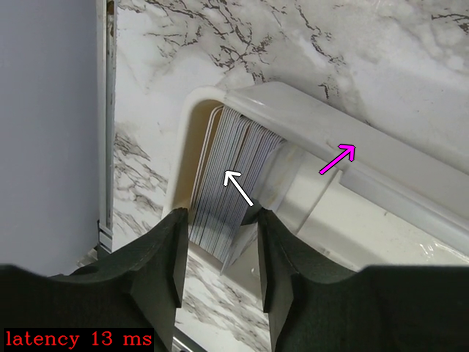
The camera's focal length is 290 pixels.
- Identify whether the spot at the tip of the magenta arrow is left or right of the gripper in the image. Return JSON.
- {"answer": "right"}
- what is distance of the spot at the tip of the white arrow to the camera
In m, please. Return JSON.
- {"answer_m": 0.12}
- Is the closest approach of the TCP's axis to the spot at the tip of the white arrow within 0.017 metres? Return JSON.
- {"answer": false}
